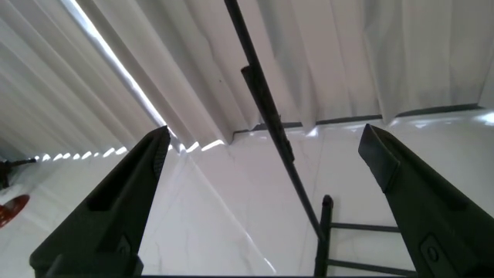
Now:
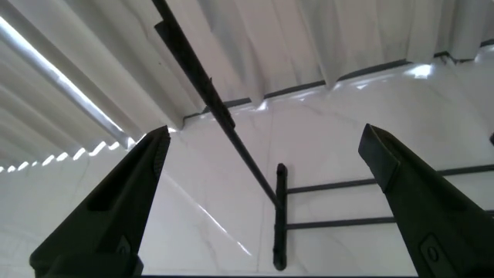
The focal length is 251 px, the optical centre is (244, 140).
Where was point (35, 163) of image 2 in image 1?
[97, 154]
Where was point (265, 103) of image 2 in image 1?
[316, 129]
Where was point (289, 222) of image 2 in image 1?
[330, 257]
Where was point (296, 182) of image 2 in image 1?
[341, 217]
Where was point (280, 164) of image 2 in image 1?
[327, 196]
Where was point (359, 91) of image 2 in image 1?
[418, 130]
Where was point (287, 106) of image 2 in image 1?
[339, 135]
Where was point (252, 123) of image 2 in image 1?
[300, 149]
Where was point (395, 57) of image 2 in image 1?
[465, 100]
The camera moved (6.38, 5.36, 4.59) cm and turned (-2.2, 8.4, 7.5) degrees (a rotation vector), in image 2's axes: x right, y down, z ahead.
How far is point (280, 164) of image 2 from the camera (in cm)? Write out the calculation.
Same point in image 1: (327, 196)
Lens distortion: small
With the camera's turn undone = (327, 196) rotated by (2.2, -8.4, -7.5) degrees = (293, 176)
Shift in x = 293 - 280 = 13 px
Pixels from centre = 293 - 244 = 49 px
Depth = (focal length · move right - pixels from centre · move ahead) / shift = (251 · 6.38 - 49 · 4.59) / 13 = (1601.38 - 224.91) / 13 = 1376.47 / 13 = 105.9 cm
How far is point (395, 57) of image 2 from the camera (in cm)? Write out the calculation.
Same point in image 1: (465, 100)
Lens distortion: small
With the camera's turn undone = (465, 100) rotated by (2.2, -8.4, -7.5) degrees = (402, 71)
Shift in y = 71 - 57 = 14 px
Pixels from centre = 71 - 140 = -69 px
Depth = (focal length · move down - pixels from centre · move ahead) / shift = (251 · 5.36 - (-69) · 4.59) / 14 = (1345.36 - (-316.71)) / 14 = 1662.07 / 14 = 118.7 cm
